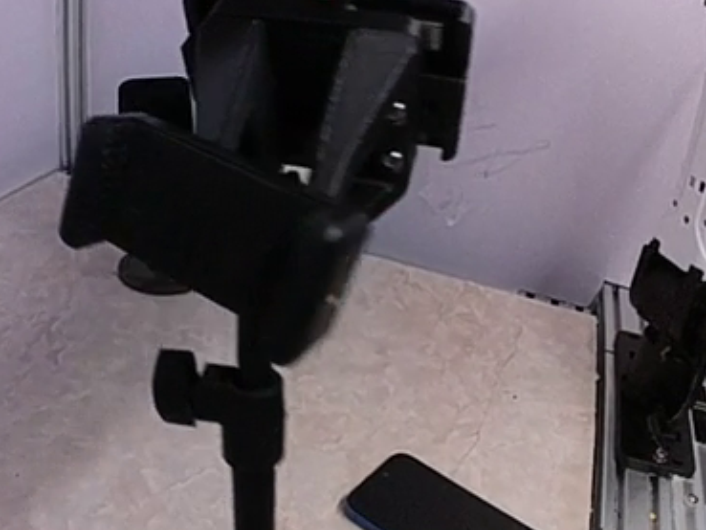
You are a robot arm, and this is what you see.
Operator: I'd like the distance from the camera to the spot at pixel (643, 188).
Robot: 71.1 centimetres
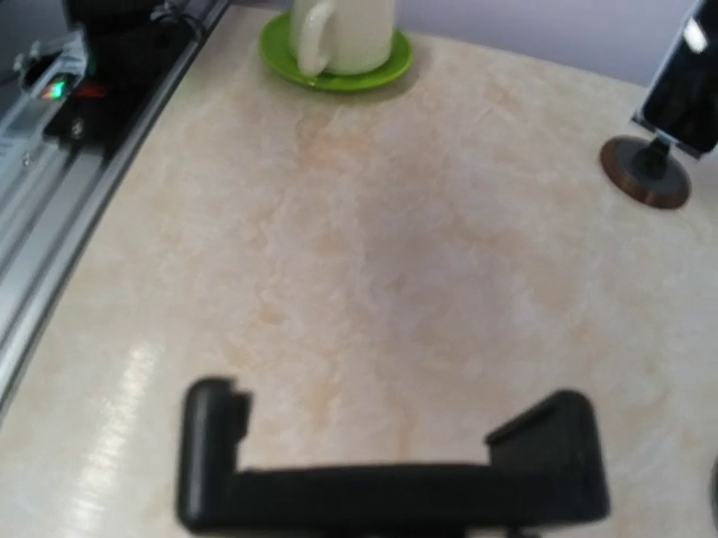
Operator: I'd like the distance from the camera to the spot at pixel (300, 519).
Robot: 7.7 centimetres
